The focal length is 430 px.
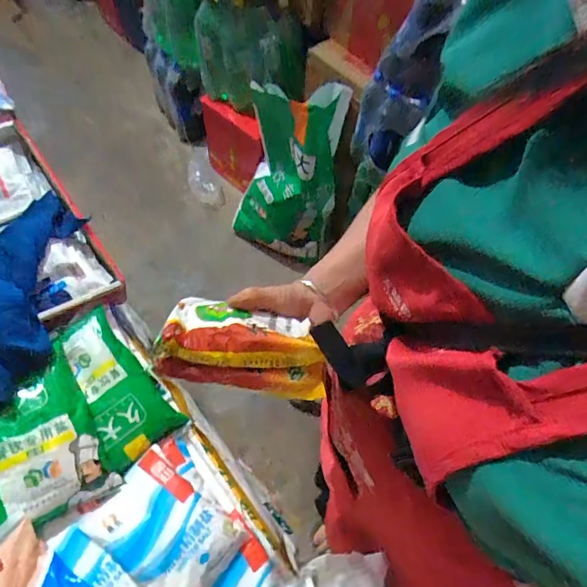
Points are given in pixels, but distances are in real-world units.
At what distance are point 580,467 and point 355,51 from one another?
1203 millimetres

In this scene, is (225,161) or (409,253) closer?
(409,253)

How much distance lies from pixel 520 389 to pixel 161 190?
1.436 meters

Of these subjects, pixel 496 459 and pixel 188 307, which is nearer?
pixel 496 459

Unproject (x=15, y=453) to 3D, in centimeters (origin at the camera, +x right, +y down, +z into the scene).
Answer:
(-30.8, 17.7, 47.6)

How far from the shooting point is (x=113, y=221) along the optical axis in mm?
1350

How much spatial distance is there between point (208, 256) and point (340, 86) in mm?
755

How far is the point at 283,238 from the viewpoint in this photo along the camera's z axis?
137.7 centimetres

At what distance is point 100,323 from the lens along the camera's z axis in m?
0.595

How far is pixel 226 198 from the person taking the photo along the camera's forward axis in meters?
1.552

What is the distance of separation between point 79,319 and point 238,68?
91.6 cm

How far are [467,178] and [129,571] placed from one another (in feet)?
1.718

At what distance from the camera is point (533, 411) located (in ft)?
0.645

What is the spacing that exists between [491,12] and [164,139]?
1.478 metres

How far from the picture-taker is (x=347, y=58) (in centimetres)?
118.4

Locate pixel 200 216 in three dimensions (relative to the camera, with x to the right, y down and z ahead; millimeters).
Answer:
(-330, -272, 1528)

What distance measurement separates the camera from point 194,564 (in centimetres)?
48.9

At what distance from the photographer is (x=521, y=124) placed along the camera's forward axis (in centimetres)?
21.3

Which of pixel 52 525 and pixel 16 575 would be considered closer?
pixel 16 575

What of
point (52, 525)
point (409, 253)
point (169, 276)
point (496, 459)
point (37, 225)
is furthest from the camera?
point (169, 276)

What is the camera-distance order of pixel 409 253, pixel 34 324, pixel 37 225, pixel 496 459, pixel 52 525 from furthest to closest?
1. pixel 37 225
2. pixel 34 324
3. pixel 52 525
4. pixel 409 253
5. pixel 496 459

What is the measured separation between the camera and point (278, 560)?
543mm

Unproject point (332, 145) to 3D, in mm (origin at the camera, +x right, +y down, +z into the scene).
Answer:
(105, -399, 1166)
